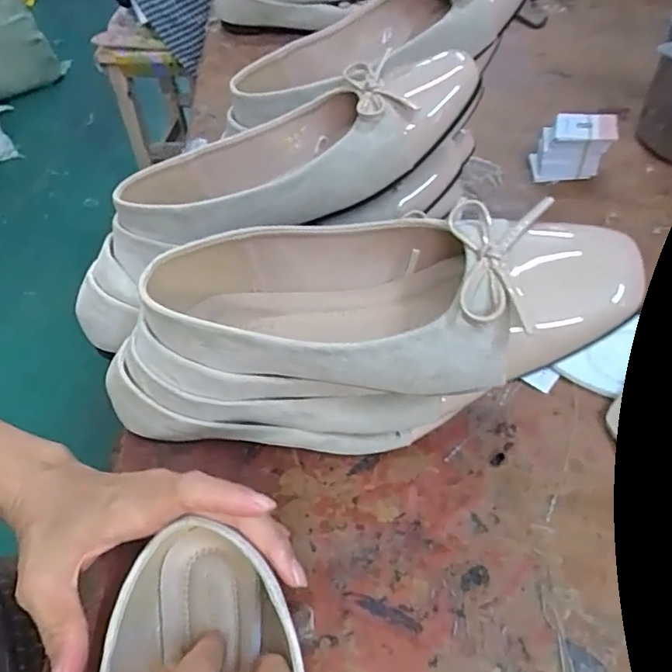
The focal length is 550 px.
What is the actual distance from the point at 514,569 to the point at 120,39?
137.1 cm

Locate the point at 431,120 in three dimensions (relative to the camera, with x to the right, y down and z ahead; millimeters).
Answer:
(54, -121, 311)

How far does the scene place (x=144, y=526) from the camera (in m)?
0.259

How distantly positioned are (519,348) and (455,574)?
0.476 ft

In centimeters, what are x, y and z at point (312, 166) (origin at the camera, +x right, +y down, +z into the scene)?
(-1.3, -9.4, 30.8)

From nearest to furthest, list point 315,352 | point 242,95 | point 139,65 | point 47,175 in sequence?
point 315,352, point 242,95, point 139,65, point 47,175

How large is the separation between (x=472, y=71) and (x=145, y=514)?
28.8 cm

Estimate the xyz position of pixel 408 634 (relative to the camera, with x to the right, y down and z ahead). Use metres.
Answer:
(0.037, 0.154, 0.285)

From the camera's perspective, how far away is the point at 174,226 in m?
0.334

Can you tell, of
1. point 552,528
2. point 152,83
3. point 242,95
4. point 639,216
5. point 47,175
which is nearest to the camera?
point 552,528

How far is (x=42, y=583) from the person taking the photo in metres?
0.253

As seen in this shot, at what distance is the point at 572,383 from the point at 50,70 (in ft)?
8.455

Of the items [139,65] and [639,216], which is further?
[139,65]

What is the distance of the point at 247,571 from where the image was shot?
29.1 cm

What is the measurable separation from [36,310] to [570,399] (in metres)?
1.550

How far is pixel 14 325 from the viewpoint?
1.546 metres

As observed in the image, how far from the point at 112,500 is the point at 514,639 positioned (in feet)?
0.699

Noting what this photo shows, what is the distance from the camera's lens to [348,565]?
1.013ft

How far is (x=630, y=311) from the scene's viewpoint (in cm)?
21.9

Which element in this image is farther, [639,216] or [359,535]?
[639,216]

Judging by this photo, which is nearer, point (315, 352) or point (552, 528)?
point (315, 352)

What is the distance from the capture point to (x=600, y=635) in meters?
0.279

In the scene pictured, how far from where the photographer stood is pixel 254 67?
0.412 m
